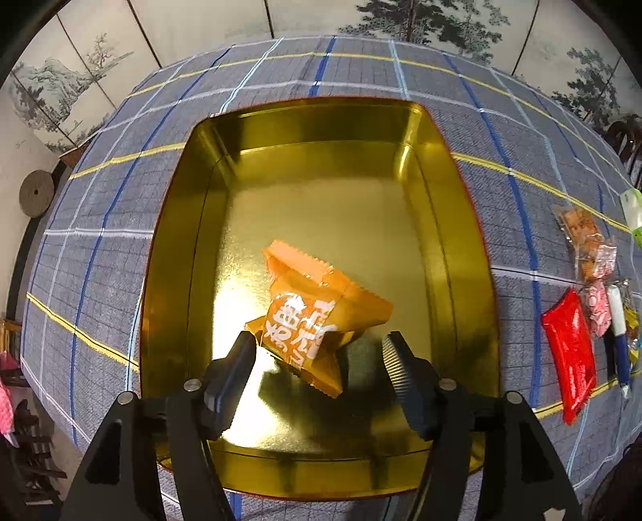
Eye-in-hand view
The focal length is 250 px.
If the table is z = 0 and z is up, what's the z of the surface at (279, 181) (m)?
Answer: About 0.000 m
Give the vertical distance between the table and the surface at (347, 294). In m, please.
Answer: About 0.043 m
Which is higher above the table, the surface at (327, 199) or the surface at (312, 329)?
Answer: The surface at (312, 329)
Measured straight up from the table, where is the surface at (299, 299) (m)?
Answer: About 0.047 m
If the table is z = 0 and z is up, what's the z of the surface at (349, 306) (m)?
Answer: About 0.044 m
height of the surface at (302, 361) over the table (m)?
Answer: About 0.039 m
